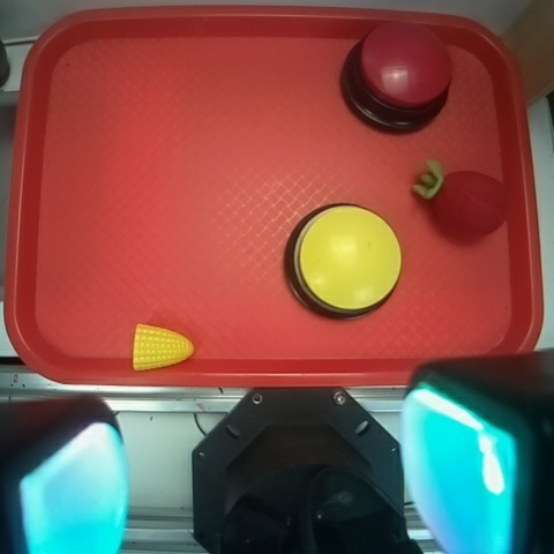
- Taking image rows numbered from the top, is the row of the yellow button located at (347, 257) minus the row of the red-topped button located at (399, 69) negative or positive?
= positive
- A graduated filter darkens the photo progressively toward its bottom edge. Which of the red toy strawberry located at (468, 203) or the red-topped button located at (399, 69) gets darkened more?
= the red toy strawberry
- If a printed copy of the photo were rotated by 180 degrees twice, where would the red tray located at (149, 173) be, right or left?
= left
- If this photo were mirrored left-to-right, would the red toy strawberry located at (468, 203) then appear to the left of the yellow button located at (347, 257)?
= yes
